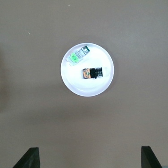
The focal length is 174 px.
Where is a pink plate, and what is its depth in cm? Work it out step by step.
Position in the image: (92, 91)
Opposite edges: (60, 69), (114, 69)
Span in pixels = 114 - 60 = 54 px
Physical span ~ 18.6 cm
Distance = focal length * physical span / span in pixels = 174 * 18.6 / 54 = 59.9 cm
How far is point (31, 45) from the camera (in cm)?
60.3
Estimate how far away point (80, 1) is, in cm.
58.0
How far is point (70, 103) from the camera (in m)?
0.634
